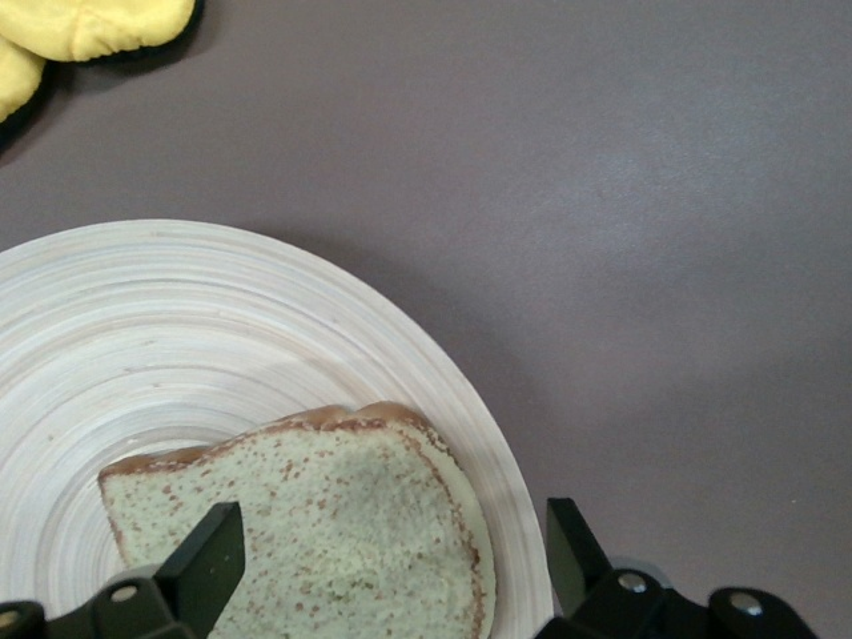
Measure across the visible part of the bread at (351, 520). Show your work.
Real size ≈ 14.2 cm
Opposite edges: (109, 520), (483, 520)
Size in pixels = 483 - 109 = 374 px
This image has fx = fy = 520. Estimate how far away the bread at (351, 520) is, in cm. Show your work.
Distance = focal length * real size / size in pixels = 520 * 14.2 / 374 = 19.7 cm
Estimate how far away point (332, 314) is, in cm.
19.4
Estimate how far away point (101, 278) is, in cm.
19.8
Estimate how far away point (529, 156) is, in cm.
23.2
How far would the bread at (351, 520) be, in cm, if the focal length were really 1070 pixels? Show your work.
Distance = focal length * real size / size in pixels = 1070 * 14.2 / 374 = 40.6 cm
